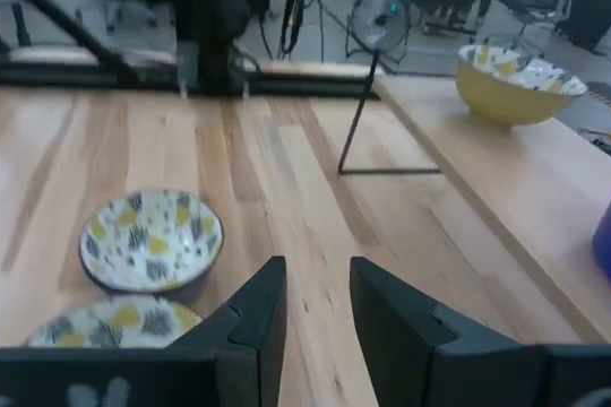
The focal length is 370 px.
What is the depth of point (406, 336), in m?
0.07
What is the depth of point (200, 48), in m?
0.62
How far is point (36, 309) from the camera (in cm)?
31.8
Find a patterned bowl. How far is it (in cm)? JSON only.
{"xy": [152, 237], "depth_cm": 37.1}
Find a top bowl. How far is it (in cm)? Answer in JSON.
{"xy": [516, 89], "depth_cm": 32.5}
